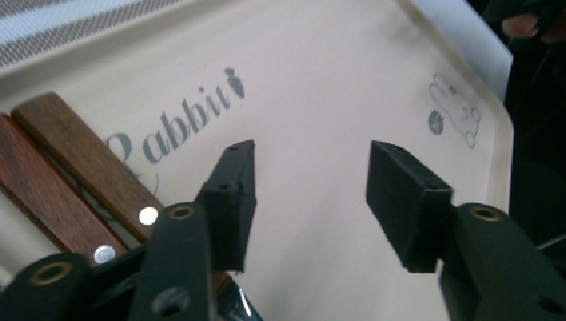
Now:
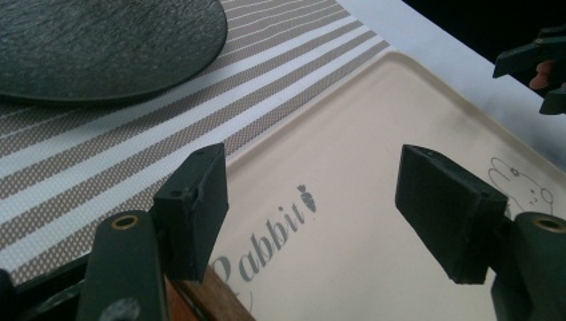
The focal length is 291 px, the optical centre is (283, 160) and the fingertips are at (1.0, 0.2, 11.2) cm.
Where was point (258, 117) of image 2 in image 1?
out of view
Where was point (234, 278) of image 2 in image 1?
[135, 158]
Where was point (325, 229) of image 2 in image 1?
[254, 119]
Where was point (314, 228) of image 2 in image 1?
[241, 115]
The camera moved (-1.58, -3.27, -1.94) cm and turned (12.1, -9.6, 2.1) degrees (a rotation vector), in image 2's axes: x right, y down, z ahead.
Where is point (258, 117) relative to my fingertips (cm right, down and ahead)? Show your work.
In image 1: out of view, so can't triangulate
Estimated depth ≈ 22.5 cm
Right of the camera = (x - centre x) * depth / focal length = (258 - 283) * 22.5 / 291 = -1.9 cm
Down from the camera = (y - centre y) * depth / focal length = (117 - 160) * 22.5 / 291 = -3.3 cm
Offset = (right, down, depth) - fingertips = (-1.9, -3.3, 22.5) - (1.0, 0.2, 11.2) = (-2.9, -3.5, 11.3) cm
Between the fingers? no
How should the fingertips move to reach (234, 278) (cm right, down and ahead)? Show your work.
In image 1: (135, 158)
Lens distortion: small
With the camera's turn undone = (135, 158) rotated by (-12.1, 9.6, -2.1) degrees = (191, 223)
Shift in y = 223 - 278 = -55 px
Pixels from centre = 223 - 160 = 63 px
Depth = (focal length * move down - pixels from centre * move ahead) / shift = (291 * (-3.27) - 63 * (-1.94)) / (-55) = (-951.57 - (-122.22)) / (-55) = -829.35 / (-55) = 15.1 cm
Right of the camera = (x - centre x) * depth / focal length = (234 - 283) * 15.1 / 291 = -2.5 cm
Down from the camera = (y - centre y) * depth / focal length = (278 - 160) * 15.1 / 291 = 6.1 cm
Offset = (right, down, depth) - fingertips = (-2.5, 6.1, 15.1) - (1.0, 0.2, 11.2) = (-3.5, 5.9, 3.9) cm
Between the fingers? no
